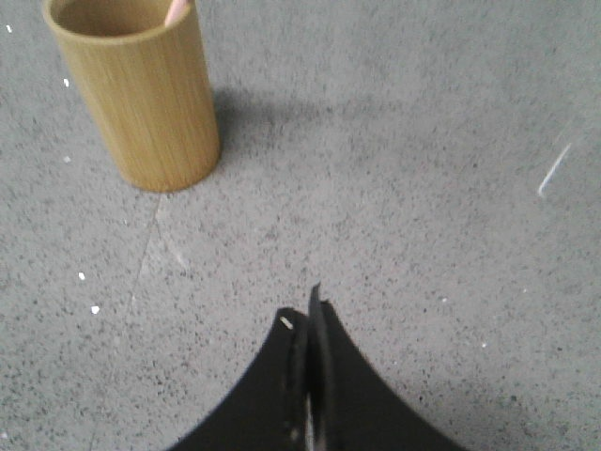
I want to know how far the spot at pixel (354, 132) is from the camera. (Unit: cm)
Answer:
Around 37.9 centimetres.
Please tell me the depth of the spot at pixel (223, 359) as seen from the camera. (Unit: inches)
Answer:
Around 10.9 inches.
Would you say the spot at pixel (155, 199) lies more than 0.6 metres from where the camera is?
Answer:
No.
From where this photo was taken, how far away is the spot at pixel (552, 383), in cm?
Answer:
Around 26.9 centimetres.
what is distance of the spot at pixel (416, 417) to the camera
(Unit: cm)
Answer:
Around 6.9 centimetres.
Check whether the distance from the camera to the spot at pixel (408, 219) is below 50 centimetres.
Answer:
Yes.
